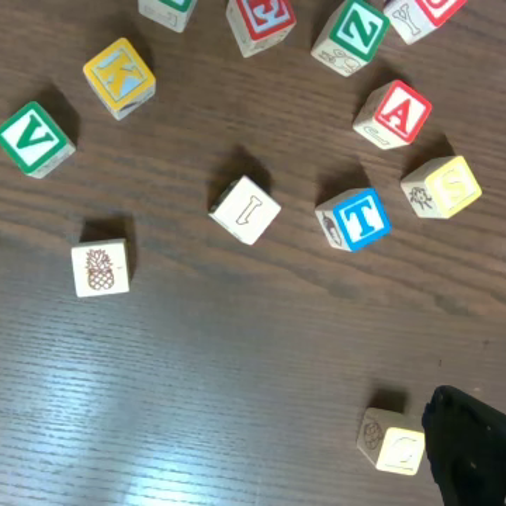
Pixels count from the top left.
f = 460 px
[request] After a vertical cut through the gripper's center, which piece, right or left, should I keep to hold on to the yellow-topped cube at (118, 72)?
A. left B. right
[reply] A. left
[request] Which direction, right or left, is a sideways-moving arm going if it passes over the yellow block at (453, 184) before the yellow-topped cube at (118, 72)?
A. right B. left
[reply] B. left
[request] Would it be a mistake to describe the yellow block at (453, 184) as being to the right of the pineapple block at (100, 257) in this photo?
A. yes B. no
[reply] B. no
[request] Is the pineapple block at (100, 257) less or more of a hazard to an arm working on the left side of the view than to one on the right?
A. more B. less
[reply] A. more
